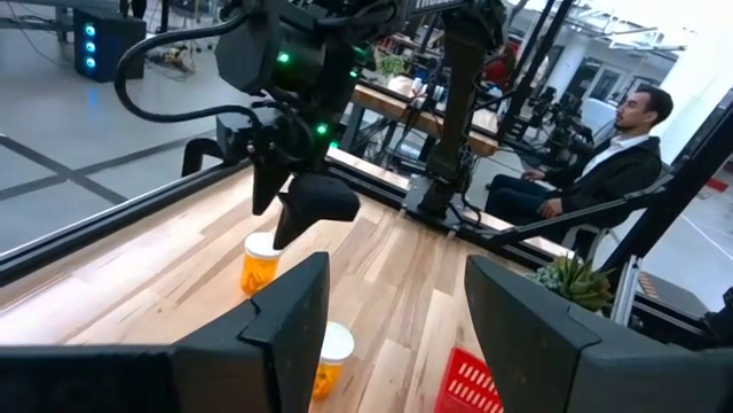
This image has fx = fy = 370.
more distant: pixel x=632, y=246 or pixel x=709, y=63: Pixel x=709, y=63
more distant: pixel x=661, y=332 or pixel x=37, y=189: Pixel x=37, y=189
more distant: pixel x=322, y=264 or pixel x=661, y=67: Pixel x=661, y=67
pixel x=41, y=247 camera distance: 39.7cm
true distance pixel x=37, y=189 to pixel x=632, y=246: 236.3cm
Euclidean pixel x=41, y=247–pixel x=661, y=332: 98.5cm
